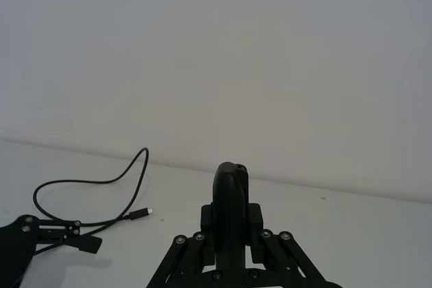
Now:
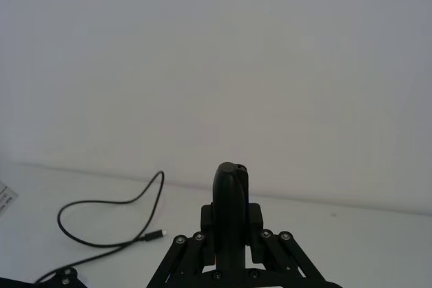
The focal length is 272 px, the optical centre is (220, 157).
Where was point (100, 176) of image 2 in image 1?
[81, 154]
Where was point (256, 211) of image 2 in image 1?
on the gripper
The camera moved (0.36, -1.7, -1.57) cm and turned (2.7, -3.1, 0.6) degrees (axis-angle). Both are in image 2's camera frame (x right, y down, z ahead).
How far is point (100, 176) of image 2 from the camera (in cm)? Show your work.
Match in image 1: (81, 154)
Lens distortion: small
With the camera's turn undone = (81, 154) rotated by (-2.7, 3.1, -0.6) degrees = (99, 168)
Disparity in y = 168 - 176 = -8 px, too small to triangulate
Estimated depth: about 58.6 cm
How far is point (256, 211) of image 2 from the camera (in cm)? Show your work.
Match in image 1: it moves with the camera, so can't triangulate
Estimated depth: about 16.2 cm
